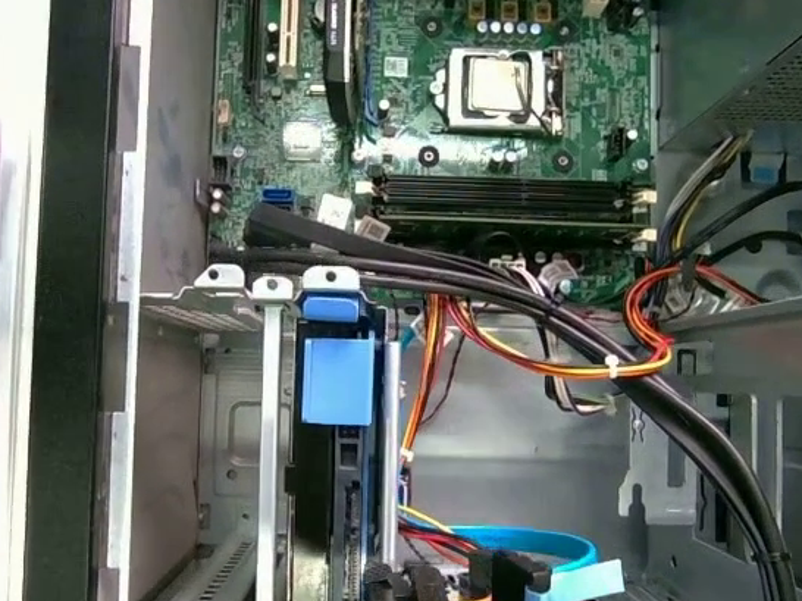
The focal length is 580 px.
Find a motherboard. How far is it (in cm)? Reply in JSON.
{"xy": [481, 128], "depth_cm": 32.0}
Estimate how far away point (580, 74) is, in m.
0.324
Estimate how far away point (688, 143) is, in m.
0.323
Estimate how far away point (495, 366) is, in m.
0.336
